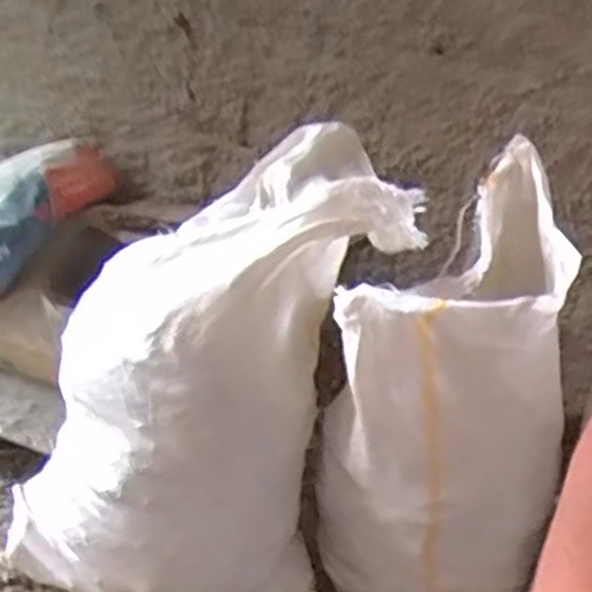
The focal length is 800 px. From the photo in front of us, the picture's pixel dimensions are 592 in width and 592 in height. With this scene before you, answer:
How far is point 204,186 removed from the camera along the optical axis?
4.418ft

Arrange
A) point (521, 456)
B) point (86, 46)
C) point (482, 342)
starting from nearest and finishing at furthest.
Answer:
point (482, 342), point (521, 456), point (86, 46)

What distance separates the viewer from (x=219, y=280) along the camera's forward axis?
0.725m

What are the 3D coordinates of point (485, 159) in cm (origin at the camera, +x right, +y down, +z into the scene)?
(27.3, -19.7, 116.8)

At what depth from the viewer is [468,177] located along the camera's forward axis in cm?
119.3

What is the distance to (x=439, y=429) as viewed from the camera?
0.746m

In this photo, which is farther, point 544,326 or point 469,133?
point 469,133

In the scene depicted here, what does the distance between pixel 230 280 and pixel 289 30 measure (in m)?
0.552

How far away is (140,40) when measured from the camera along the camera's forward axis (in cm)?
121.8

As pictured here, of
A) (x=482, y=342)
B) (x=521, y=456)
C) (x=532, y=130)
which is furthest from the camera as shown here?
(x=532, y=130)

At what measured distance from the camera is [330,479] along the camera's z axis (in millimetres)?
875

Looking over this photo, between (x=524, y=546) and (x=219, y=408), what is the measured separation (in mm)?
381

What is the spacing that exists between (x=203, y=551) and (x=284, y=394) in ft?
0.589

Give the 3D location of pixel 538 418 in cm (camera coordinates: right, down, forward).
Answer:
(23.9, 12.1, 78.9)

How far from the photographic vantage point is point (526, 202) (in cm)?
86.8

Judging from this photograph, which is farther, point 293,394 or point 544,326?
point 293,394

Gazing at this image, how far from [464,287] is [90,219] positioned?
757mm

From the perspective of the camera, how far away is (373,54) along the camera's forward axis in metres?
1.141

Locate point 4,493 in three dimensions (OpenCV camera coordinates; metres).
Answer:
(-0.400, 0.271, 1.088)

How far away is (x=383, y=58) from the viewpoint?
114.2 cm

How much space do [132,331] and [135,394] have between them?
6.2 centimetres

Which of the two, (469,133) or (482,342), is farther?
(469,133)

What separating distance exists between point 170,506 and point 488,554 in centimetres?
34.9
